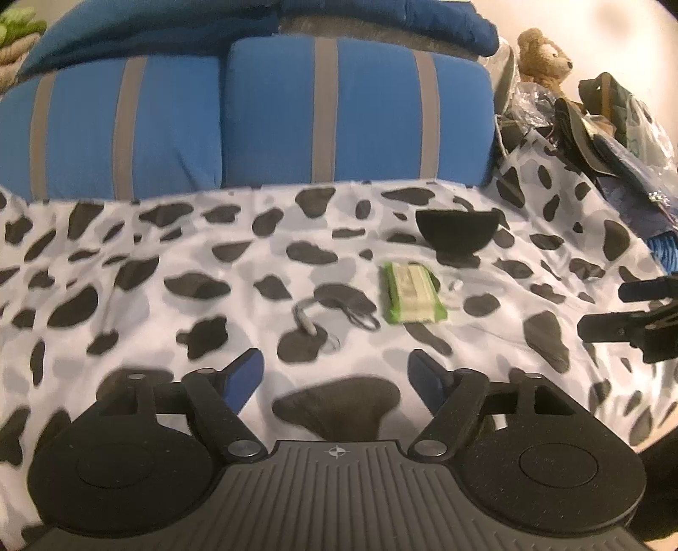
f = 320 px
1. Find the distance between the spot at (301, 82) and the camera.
About 49.3 cm.
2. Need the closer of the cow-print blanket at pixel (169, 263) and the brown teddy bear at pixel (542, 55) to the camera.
The cow-print blanket.
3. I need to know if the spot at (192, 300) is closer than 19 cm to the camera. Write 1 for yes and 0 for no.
0
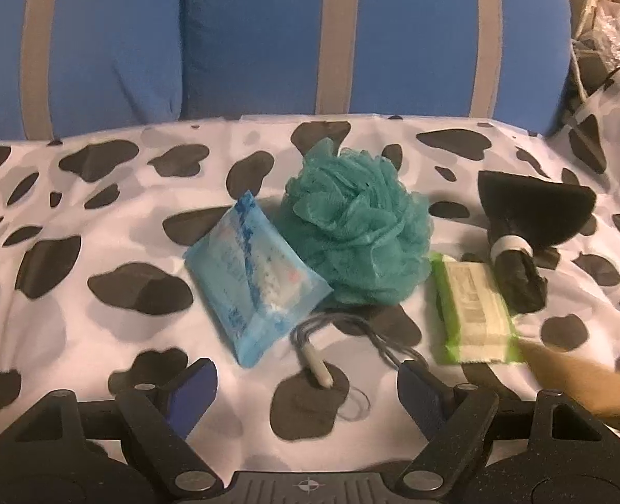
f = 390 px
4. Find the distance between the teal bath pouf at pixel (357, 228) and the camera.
About 24.5 cm.
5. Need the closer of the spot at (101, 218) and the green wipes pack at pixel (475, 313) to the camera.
The green wipes pack at pixel (475, 313).
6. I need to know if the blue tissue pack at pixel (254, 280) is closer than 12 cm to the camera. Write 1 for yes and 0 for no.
0
